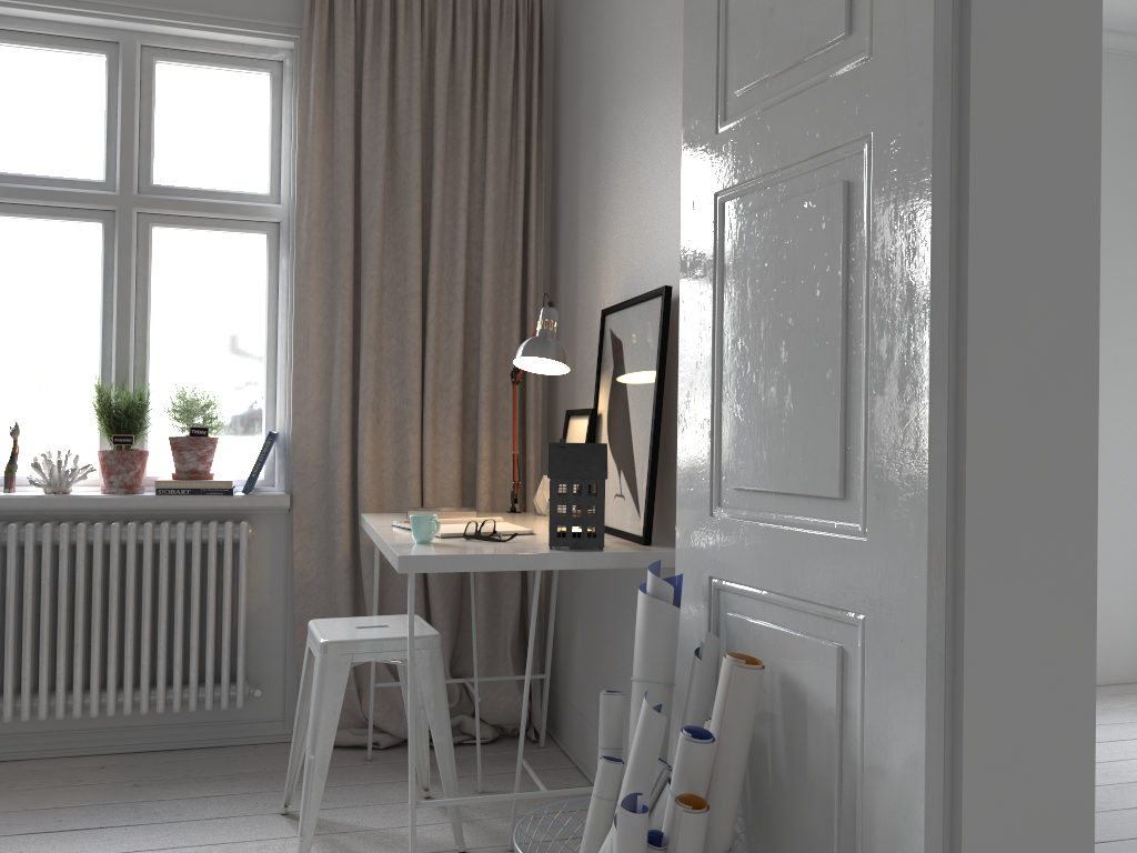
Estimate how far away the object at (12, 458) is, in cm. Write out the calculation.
Endpoints: (15, 422), (8, 493)
True size ≈ 22.2 cm
Apparent size = √((15 − 8)² + (493 − 422)²) = 71 px
Focal length ≈ 980 px
Distance from the camera = focal length × true size ÷ apparent size = 980 × 22.2 ÷ 71 = 306.4 cm
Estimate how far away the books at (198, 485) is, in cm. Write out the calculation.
Endpoints: (154, 483), (233, 487)
True size ≈ 25.7 cm
Apparent size = √((233 − 154)² + (487 − 483)²) = 79 px
Distance from the camera = focal length × true size ÷ apparent size = 980 × 25.7 ÷ 79 = 318.8 cm
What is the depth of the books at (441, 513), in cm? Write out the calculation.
Endpoints: (406, 514), (476, 514)
True size ≈ 21.6 cm
Apparent size = 476 − 406 = 70 px
Distance from the camera = focal length × true size ÷ apparent size = 980 × 21.6 ÷ 70 = 302.4 cm
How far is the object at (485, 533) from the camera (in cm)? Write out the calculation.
Endpoints: (463, 529), (518, 533)
True size ≈ 13.1 cm
Apparent size = √((518 − 463)² + (533 − 529)²) = 55 px
Distance from the camera = focal length × true size ÷ apparent size = 980 × 13.1 ÷ 55 = 233.4 cm
